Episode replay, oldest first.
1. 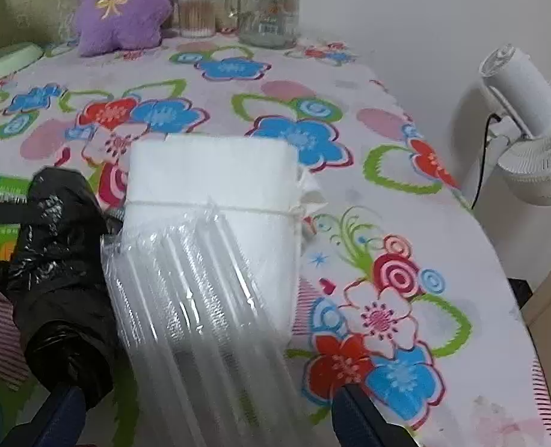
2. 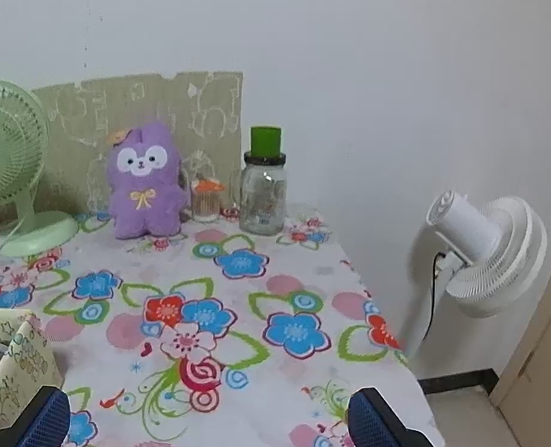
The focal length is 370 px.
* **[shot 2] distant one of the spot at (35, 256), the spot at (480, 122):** spot at (480, 122)
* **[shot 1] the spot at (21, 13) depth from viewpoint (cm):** 47
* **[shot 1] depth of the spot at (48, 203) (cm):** 14
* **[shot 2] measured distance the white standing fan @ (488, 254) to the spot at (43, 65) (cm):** 97
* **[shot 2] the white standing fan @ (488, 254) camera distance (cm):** 69
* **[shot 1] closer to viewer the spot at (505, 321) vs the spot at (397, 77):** spot at (505, 321)
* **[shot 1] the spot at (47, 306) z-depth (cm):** 11
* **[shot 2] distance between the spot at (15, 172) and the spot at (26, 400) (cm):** 39
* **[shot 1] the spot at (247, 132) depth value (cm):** 28
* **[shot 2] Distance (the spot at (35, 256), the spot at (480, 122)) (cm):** 101
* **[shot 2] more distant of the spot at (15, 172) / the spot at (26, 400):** spot at (15, 172)
